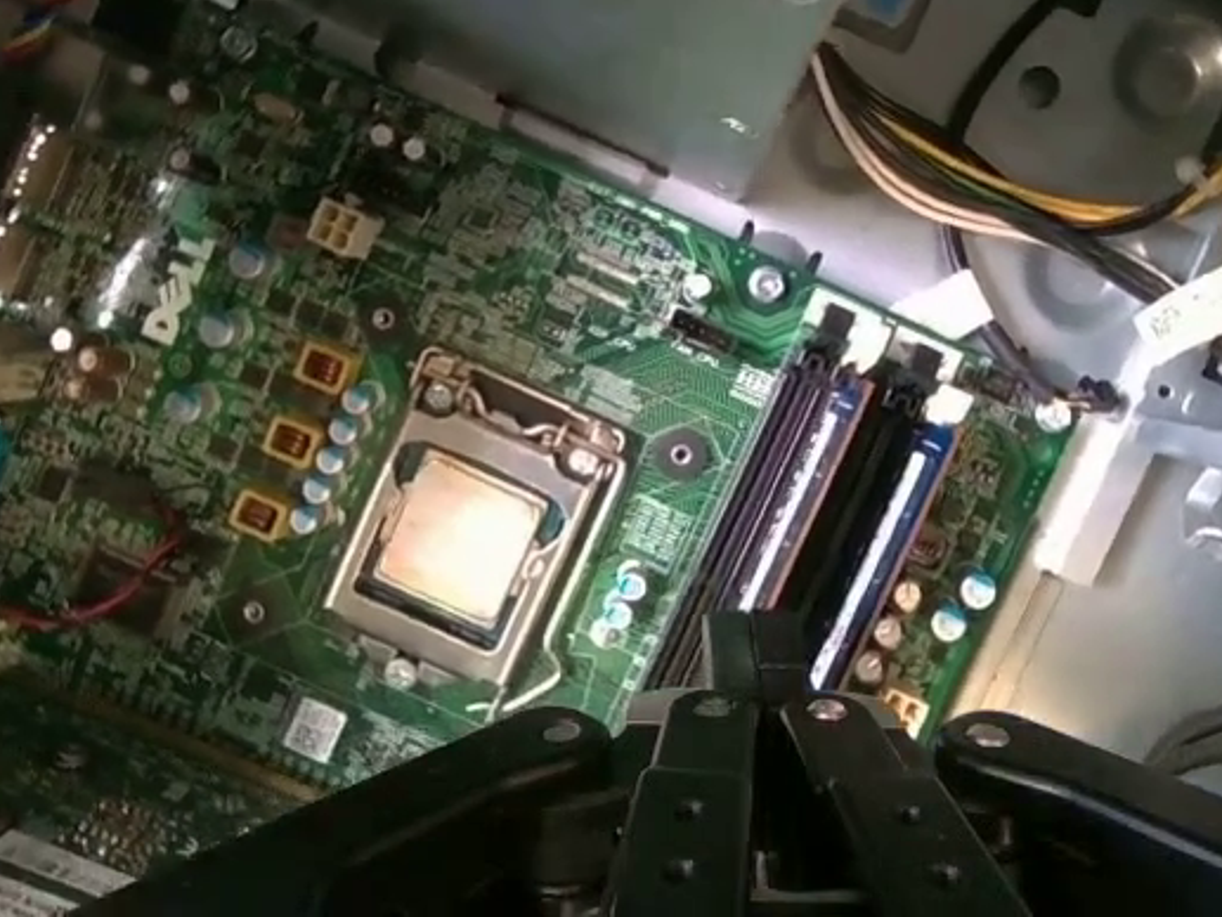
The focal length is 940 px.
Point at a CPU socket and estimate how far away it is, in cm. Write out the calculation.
Position in the image: (492, 502)
Endpoints: (425, 660), (533, 390)
Size in pixels = √((533 − 425)² + (660 − 390)²) = 291 px
Real size ≈ 6.7 cm
Distance = focal length × real size ÷ size in pixels = 940 × 6.7 ÷ 291 = 21.6 cm
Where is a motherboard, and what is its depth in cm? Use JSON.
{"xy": [407, 443], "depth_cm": 21.1}
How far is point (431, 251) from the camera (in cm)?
21.4
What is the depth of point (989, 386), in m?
0.213
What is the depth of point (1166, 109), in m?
0.224
